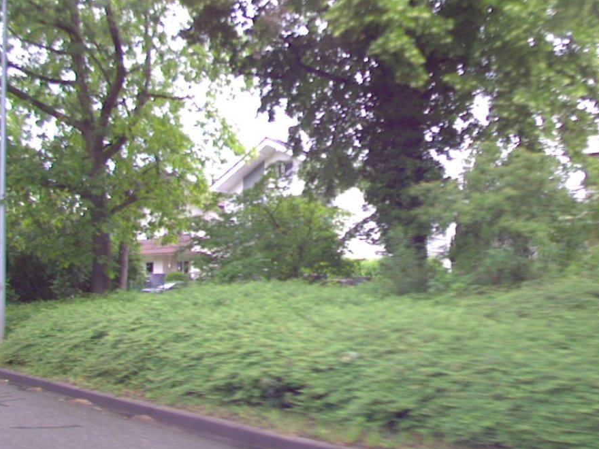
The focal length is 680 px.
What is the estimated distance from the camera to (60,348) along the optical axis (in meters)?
11.5

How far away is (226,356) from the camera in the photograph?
8.52 meters

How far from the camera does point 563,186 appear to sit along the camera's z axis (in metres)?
12.8

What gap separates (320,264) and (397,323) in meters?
10.2

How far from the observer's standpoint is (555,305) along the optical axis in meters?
8.65

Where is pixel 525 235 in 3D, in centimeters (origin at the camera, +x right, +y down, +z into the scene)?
(356, 17, 1049)

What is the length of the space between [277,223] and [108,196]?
22.6ft

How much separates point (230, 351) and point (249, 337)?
1.25 ft

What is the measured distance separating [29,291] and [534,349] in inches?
892

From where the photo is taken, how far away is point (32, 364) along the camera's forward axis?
1184cm

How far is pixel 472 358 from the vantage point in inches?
261

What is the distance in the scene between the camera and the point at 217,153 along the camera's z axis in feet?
76.6

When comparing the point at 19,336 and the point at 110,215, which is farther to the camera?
the point at 110,215

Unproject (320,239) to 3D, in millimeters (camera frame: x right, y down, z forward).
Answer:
(733, 480, 22273)

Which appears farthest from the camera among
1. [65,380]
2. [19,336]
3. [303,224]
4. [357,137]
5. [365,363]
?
[303,224]

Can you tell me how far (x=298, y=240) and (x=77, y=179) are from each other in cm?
594

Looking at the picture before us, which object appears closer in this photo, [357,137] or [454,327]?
[454,327]

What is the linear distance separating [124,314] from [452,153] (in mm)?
8734

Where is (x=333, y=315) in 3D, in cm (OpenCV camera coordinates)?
(46, 119, 904)

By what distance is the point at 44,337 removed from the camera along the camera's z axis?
12466 millimetres

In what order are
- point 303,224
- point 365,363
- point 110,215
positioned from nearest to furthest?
point 365,363, point 110,215, point 303,224

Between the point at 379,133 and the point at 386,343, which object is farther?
the point at 379,133

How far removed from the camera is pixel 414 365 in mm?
6692
